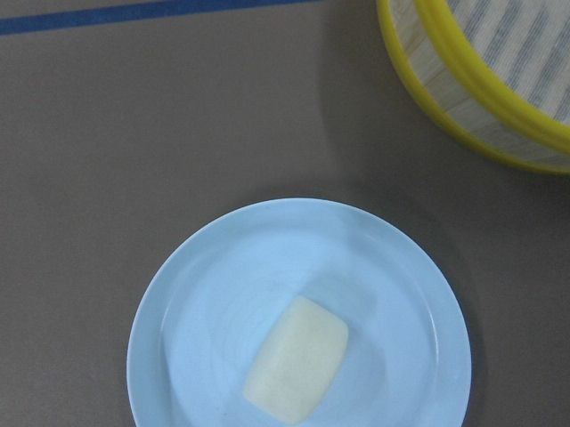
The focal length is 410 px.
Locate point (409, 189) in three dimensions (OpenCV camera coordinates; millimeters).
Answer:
(71, -15, 238)

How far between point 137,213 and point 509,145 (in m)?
0.202

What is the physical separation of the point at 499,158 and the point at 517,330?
0.326 feet

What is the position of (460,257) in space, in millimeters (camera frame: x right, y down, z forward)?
(101, 24, 238)

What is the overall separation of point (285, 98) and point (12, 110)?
0.159 meters

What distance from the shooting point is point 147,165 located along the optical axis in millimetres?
239

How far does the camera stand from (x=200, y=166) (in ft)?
0.784

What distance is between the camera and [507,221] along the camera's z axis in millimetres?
238

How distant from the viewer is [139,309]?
0.712 feet

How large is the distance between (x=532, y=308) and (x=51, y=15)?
326mm

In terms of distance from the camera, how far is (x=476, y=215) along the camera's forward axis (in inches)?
9.36

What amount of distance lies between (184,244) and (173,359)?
67 millimetres

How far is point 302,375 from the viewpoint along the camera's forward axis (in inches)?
8.44

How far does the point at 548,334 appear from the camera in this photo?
237 mm

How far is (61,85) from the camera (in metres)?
0.240

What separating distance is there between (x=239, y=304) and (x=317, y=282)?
0.046 m

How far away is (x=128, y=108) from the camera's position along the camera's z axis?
0.785 feet

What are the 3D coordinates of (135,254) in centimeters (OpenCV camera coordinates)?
(-8.6, 2.3, 24.0)
